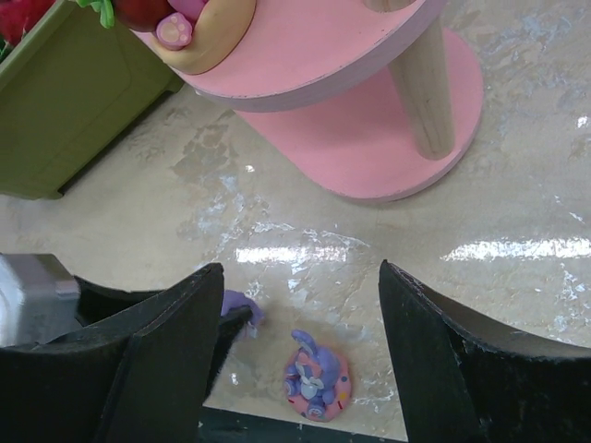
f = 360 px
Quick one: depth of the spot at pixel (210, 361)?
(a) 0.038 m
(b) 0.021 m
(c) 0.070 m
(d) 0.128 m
d
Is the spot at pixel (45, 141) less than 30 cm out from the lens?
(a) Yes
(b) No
b
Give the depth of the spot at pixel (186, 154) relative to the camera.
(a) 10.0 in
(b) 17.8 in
b
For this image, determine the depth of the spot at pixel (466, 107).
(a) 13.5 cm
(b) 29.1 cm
b
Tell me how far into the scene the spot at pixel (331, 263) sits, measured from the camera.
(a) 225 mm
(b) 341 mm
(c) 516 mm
b
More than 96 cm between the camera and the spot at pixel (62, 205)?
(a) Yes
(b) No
b
